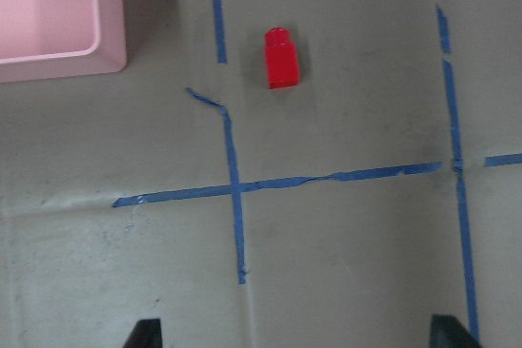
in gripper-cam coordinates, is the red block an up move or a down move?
up
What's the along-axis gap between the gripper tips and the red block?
29.9 centimetres
